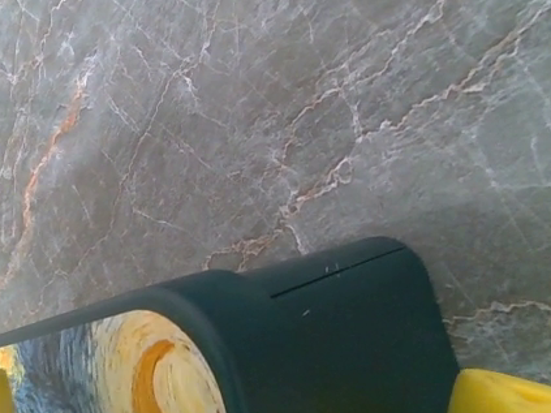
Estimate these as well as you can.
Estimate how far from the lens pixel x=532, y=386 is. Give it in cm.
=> About 8.7cm.
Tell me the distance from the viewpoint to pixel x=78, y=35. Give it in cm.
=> Depth: 20.4cm.
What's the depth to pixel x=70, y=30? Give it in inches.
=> Looks like 8.1in.
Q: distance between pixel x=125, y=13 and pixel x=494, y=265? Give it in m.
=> I'd say 0.150m.
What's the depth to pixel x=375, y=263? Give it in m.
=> 0.114m.
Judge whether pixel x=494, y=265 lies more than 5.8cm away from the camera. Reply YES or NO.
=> YES
